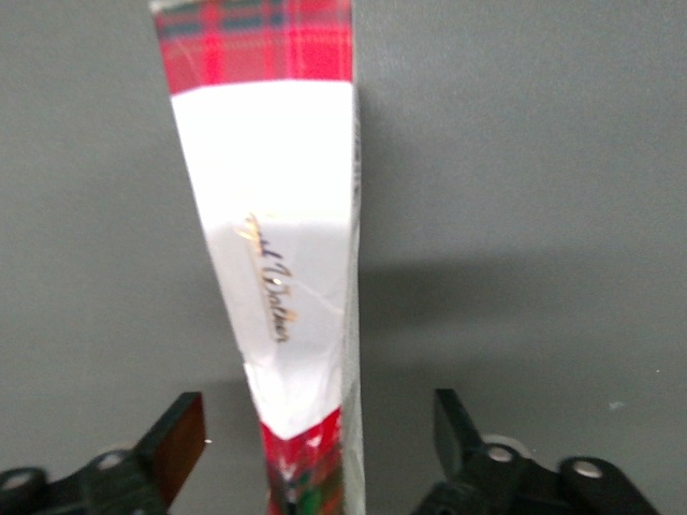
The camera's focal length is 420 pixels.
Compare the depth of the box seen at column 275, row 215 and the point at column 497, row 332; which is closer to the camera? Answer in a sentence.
The box seen at column 275, row 215 is closest.
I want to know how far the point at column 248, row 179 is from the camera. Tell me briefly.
88mm, roughly.
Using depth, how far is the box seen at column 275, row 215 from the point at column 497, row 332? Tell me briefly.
Around 152mm.
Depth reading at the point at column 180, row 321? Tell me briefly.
Roughly 213mm from the viewpoint.
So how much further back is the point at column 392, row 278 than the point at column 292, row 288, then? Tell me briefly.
Around 108mm, I think.
